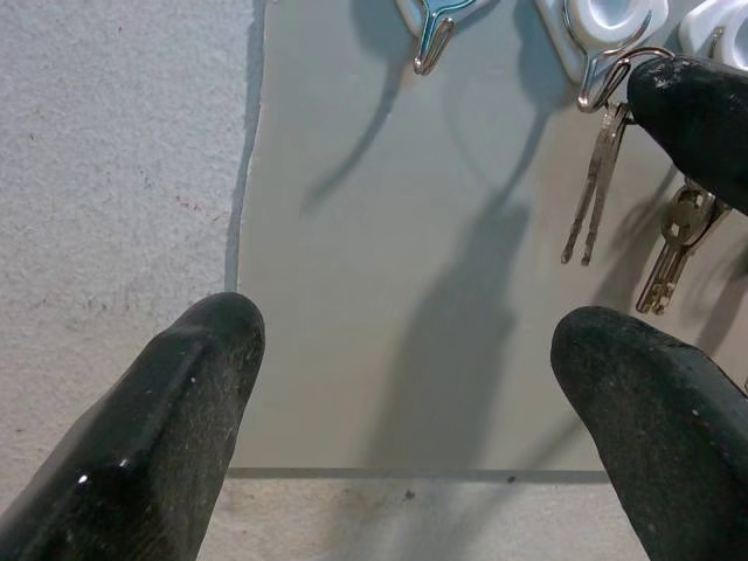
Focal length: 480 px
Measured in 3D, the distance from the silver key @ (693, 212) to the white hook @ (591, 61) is 7.3 cm.
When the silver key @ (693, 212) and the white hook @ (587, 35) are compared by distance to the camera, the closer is the white hook.
